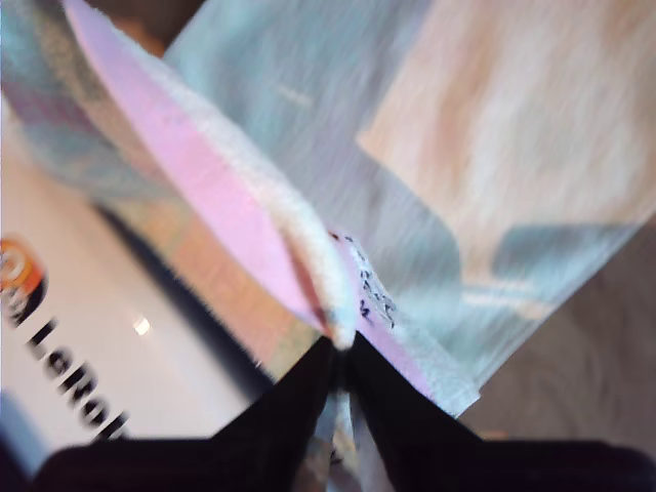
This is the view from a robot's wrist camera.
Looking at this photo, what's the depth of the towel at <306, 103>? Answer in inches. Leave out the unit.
9.7
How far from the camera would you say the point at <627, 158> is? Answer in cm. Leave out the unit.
22.5
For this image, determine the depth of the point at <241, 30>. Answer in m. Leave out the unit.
0.251
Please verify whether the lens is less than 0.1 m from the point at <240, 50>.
no
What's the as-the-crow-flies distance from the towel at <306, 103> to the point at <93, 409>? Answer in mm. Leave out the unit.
211
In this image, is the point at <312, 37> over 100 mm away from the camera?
yes
